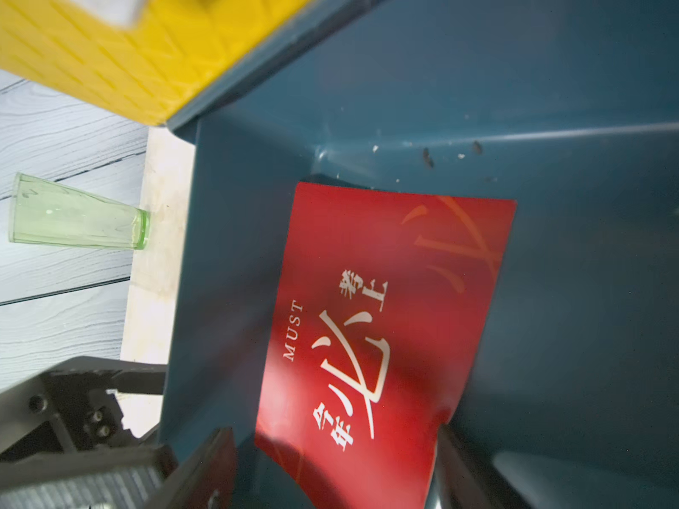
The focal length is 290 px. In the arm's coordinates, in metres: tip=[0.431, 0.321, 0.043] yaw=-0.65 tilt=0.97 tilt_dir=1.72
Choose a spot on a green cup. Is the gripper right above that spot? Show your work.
Green cup: pixel (57, 214)
Going straight down, the gripper lands at: (357, 420)
Offset right in the image ≈ -0.415 m
Offset up in the image ≈ 0.142 m
Image right, in the arm's axes = (cos(yaw), sin(yaw)) = (cos(-0.65), sin(-0.65)) = (0.796, -0.605)
Image up, in the arm's axes = (-sin(yaw), cos(yaw)) = (0.605, 0.796)
Move = offset right × image right + offset up × image up = -0.415 × (0.796, -0.605) + 0.142 × (0.605, 0.796) = (-0.244, 0.364) m
Target = tip + move = (0.431, 0.321) + (-0.244, 0.364) = (0.187, 0.685) m
Distance to move = √((-0.244)² + 0.364²) = 0.438 m
Lined up (within 0.02 m)? 0.438 ≥ 0.02, so no
